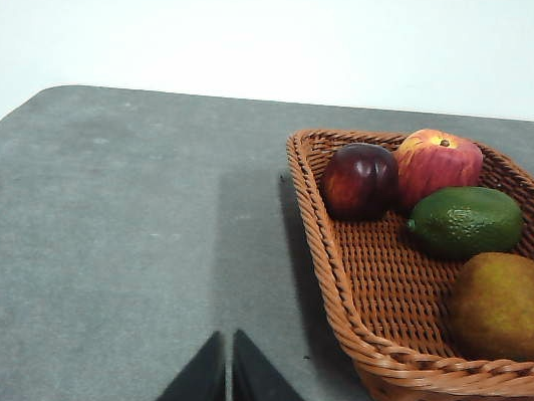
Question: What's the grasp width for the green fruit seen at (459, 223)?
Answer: Approximately 5.2 cm.

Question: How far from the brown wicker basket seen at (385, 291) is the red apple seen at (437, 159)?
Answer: Close to 12.5 cm.

